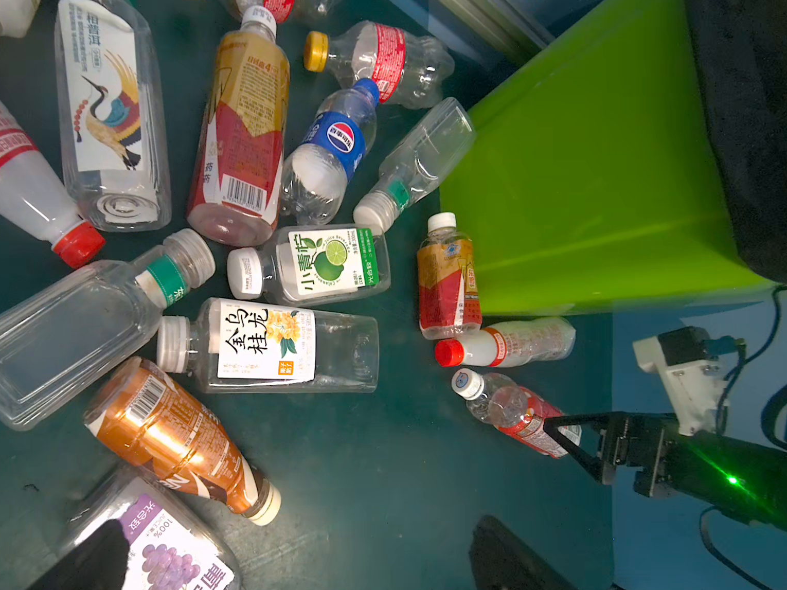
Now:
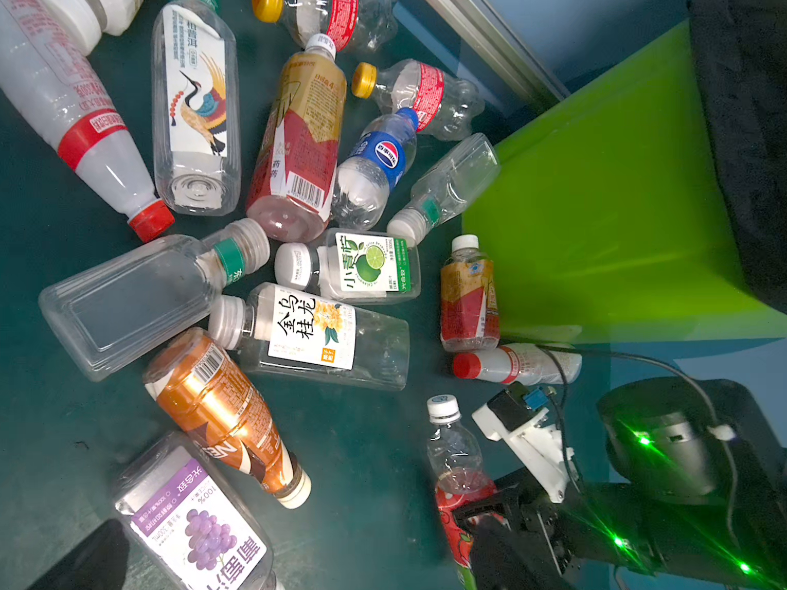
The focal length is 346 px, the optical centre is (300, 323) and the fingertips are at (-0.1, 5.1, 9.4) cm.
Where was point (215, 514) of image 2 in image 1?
[174, 546]
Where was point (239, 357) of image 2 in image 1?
[190, 379]
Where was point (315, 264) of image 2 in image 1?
[268, 269]
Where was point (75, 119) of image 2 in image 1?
out of view
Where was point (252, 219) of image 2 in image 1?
[192, 229]
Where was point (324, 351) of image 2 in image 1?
[281, 364]
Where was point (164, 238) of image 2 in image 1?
[90, 265]
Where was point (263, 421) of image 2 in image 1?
[216, 448]
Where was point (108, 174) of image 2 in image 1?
[19, 201]
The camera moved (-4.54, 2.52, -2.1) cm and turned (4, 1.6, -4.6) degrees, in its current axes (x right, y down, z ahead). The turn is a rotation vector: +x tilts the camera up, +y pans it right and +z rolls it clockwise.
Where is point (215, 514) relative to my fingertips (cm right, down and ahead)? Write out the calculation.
Match in image 1: (174, 546)
Lens distortion: small
Corrected for the turn = (174, 546) rotated by (-4, -1.6, 4.6) degrees = (137, 573)
Parallax in x = 137 - 215 = -78 px
Pixels from centre = 137 - 300 = -163 px
Depth = (focal length * move right - pixels from centre * move ahead) / parallax = (346 * (-4.54) - (-163) * (-2.1)) / (-78) = (-1570.84 - 342.3) / (-78) = -1913.14 / (-78) = 24.5 cm
Right of the camera ~ -6.0 cm
Down from the camera ~ 12.6 cm
From the fingertips = (right, down, depth) - fingertips = (-6.0, 12.6, 24.5) - (-0.1, 5.1, 9.4) = (-5.9, 7.5, 15.1) cm
Would the fingertips close on that exact spot? no
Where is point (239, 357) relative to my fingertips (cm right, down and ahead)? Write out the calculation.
Match in image 1: (190, 379)
Lens distortion: small
Corrected for the turn = (190, 379) rotated by (-4, -1.6, 4.6) degrees = (173, 395)
Parallax in x = 173 - 239 = -66 px
Pixels from centre = 173 - 300 = -127 px
Depth = (focal length * move right - pixels from centre * move ahead) / parallax = (346 * (-4.54) - (-127) * (-2.1)) / (-66) = (-1570.84 - 266.7) / (-66) = -1837.54 / (-66) = 27.8 cm
Right of the camera = (x - centre x) * depth / focal length = (239 - 300) * 27.8 / 346 = -4.9 cm
Down from the camera = (y - centre y) * depth / focal length = (357 - 323) * 27.8 / 346 = 2.7 cm
From the fingertips = (right, down, depth) - fingertips = (-4.9, 2.7, 27.8) - (-0.1, 5.1, 9.4) = (-4.8, -2.4, 18.4) cm
Would the fingertips close on that exact spot? no
